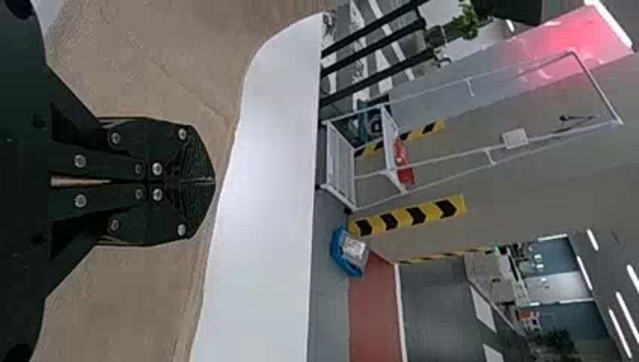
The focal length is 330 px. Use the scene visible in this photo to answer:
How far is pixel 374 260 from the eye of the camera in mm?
2621

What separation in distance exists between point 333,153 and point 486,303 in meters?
6.34

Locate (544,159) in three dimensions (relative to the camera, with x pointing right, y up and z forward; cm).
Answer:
(122.6, 11.4, 180.5)

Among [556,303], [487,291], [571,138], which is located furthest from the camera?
[556,303]

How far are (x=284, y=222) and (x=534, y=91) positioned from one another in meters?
2.24

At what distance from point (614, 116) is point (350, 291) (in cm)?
169.5

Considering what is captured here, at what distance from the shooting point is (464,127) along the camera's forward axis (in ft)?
7.25

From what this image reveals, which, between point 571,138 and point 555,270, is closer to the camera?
point 571,138

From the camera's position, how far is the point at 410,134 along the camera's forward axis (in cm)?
243.1

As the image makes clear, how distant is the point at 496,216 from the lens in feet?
6.68

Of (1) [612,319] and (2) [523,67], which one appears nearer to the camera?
(2) [523,67]

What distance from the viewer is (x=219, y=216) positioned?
321 millimetres

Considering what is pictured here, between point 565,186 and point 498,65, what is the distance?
3.367 feet

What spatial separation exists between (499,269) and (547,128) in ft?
16.03

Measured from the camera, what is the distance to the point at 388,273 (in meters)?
2.77

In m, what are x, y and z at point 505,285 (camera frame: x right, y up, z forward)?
(3.967, -2.325, 7.111)

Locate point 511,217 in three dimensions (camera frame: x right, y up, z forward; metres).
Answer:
(1.185, -0.243, 2.059)

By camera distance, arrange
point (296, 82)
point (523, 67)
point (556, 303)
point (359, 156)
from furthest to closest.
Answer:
point (556, 303), point (359, 156), point (523, 67), point (296, 82)

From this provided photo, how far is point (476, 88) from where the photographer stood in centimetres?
226.6

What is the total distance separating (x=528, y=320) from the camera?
39.082ft

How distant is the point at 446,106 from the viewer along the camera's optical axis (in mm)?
2351

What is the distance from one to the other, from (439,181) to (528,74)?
941 millimetres

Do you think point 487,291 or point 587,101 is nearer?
point 587,101
